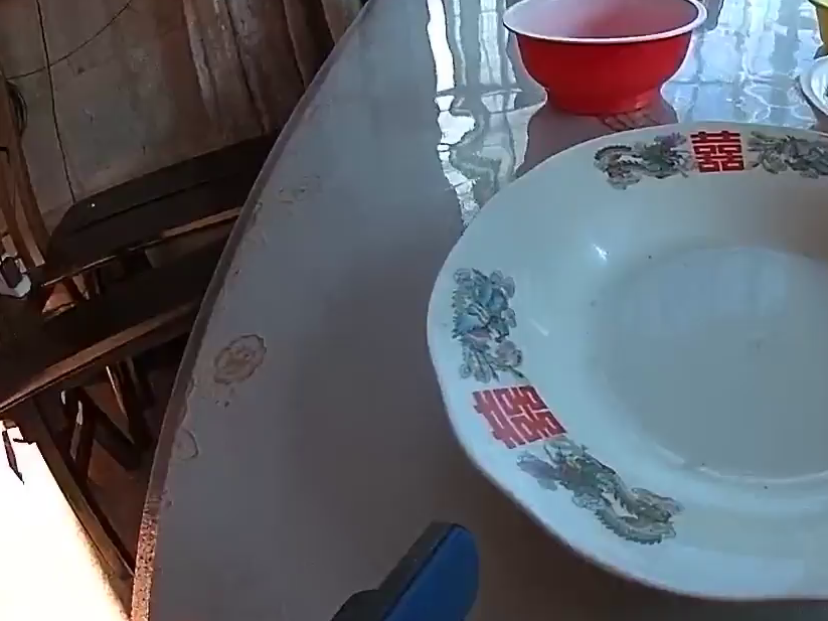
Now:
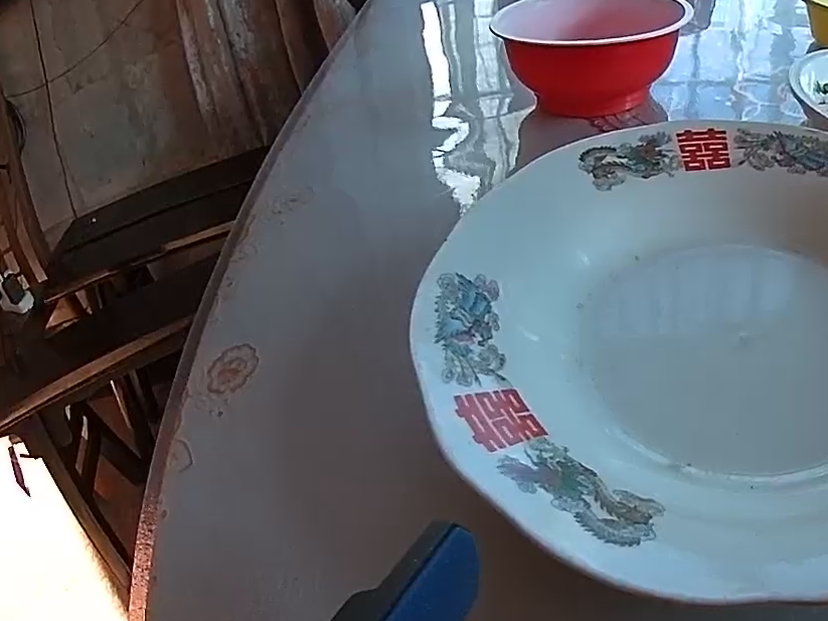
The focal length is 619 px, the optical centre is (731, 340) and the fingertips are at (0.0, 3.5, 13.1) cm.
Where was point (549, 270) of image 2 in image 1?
[565, 267]
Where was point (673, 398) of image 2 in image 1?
[688, 398]
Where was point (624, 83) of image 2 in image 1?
[636, 82]
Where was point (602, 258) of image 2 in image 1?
[617, 256]
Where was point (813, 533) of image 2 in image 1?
[827, 533]
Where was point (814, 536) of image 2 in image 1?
out of view
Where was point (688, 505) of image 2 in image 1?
[706, 504]
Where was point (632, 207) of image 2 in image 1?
[646, 207]
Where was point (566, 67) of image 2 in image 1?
[580, 65]
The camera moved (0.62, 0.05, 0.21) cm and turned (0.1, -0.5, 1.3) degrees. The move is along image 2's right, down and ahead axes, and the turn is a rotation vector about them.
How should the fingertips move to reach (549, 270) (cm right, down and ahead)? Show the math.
In image 1: (565, 267)
Lens distortion: too large to triangulate
Estimated depth ~ 19.9 cm
Right of the camera ~ -6.1 cm
Down from the camera ~ -2.4 cm
Offset = (right, down, depth) - fingertips = (-6.1, -2.4, 19.9) - (0.0, 3.5, 13.1) = (-6.1, -5.9, 6.8) cm
Would closing now pinch that exact spot? no
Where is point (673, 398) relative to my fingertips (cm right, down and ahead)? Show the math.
In image 1: (688, 398)
Lens distortion: small
With the camera's turn undone = (688, 398) rotated by (-0.1, 0.5, -1.3) degrees = (695, 400)
Parallax in x = 695 - 673 = 22 px
Pixels from centre = 695 - 731 = -36 px
Depth = (focal length * move right - pixels from centre * move ahead) / parallax = (619 * 0.62 - (-36) * 0.21) / 22 = (383.78 - (-7.56)) / 22 = 391.34 / 22 = 17.8 cm
Right of the camera = (x - centre x) * depth / focal length = (673 - 731) * 17.8 / 619 = -1.7 cm
Down from the camera = (y - centre y) * depth / focal length = (398 - 340) * 17.8 / 619 = 1.7 cm
Offset = (right, down, depth) - fingertips = (-1.7, 1.7, 17.8) - (0.0, 3.5, 13.1) = (-1.7, -1.8, 4.7) cm
Would closing now pinch that exact spot? no
